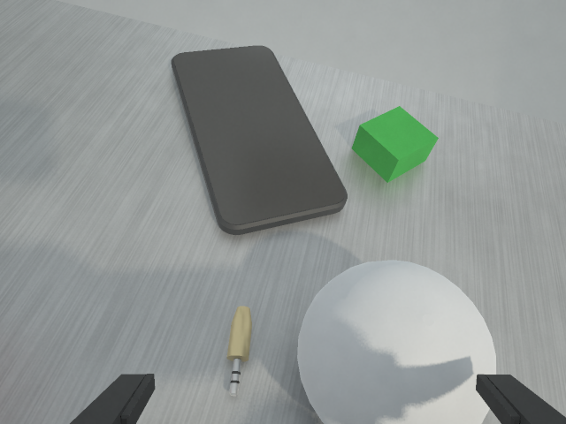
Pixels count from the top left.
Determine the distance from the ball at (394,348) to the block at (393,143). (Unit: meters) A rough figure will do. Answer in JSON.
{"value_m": 0.14}
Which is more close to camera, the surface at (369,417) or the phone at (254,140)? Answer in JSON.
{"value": "surface at (369,417)"}
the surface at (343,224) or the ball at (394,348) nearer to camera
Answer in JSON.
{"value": "ball at (394,348)"}
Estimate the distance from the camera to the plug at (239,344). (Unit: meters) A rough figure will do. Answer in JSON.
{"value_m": 0.17}
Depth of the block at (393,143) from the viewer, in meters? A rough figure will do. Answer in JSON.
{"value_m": 0.23}
